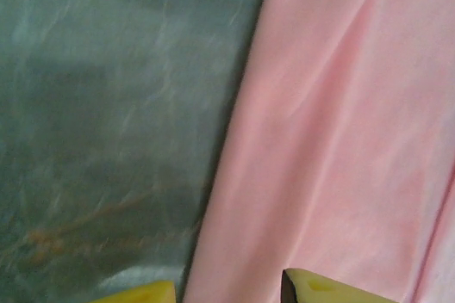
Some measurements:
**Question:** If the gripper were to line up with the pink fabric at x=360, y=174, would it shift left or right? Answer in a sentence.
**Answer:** With respect to the fingers, the pink fabric at x=360, y=174 is located on the right.

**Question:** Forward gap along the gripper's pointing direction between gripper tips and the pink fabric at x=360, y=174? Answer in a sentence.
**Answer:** Only counting the approach direction, the pink fabric at x=360, y=174 is forward of the fingertip plane by 2.3 inches.

